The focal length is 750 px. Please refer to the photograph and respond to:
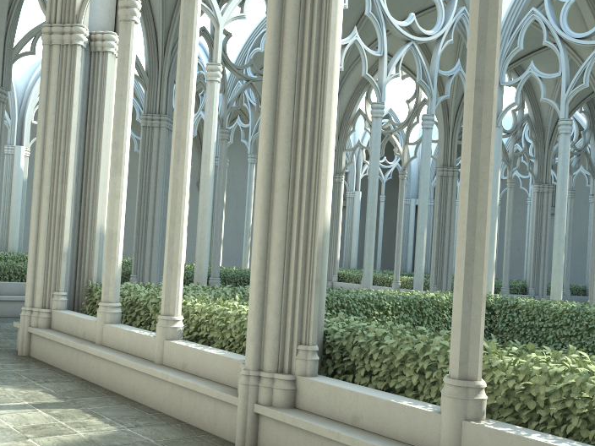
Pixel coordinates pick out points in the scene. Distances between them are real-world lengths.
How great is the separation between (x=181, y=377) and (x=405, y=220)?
26.9 m

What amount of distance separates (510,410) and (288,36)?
2.96m

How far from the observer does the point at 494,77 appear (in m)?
4.34

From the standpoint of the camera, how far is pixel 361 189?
3671 cm

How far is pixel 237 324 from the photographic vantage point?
661 cm

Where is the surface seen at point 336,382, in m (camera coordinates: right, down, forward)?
(0.27, 1.10, 5.17)

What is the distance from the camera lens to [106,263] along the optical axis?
7.83 metres

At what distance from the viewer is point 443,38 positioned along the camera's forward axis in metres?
13.7

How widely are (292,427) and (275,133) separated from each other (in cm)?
209

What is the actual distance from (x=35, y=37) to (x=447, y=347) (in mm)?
11308

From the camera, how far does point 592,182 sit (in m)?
26.2

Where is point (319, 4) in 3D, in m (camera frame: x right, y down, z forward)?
(0.15, -1.58, 5.47)

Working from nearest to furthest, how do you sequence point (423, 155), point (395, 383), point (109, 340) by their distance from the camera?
point (395, 383)
point (109, 340)
point (423, 155)

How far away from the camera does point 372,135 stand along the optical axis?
1274 cm

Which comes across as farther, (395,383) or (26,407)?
(26,407)

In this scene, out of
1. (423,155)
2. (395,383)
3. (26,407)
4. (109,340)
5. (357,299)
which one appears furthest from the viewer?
(423,155)

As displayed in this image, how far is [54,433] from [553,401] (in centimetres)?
349

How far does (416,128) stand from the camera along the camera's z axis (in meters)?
35.1

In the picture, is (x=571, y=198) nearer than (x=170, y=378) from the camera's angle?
No

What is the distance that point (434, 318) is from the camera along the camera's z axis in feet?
39.8

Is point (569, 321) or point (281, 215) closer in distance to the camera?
point (281, 215)

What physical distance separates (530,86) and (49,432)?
20908mm

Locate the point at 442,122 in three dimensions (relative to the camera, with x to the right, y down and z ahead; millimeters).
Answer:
(3987, -2784, 21023)
